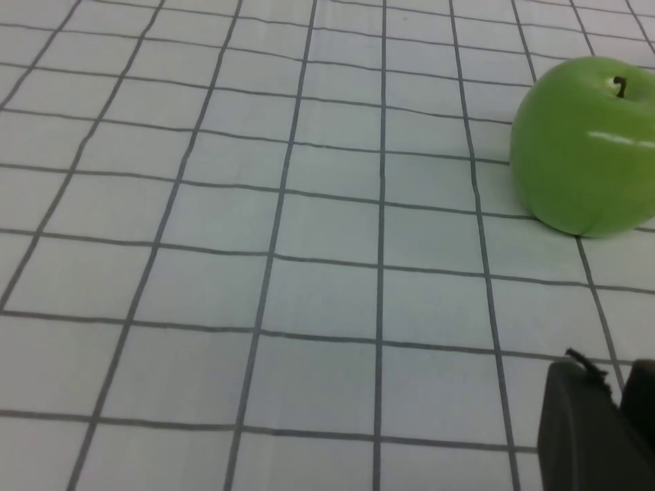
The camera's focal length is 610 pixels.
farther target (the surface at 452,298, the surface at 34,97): The surface at 34,97.
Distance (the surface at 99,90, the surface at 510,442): 284mm.
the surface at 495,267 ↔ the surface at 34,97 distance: 261mm.
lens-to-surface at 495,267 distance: 285mm.
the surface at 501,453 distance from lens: 222mm.
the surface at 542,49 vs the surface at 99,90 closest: The surface at 99,90.
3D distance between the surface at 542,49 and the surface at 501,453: 313mm.
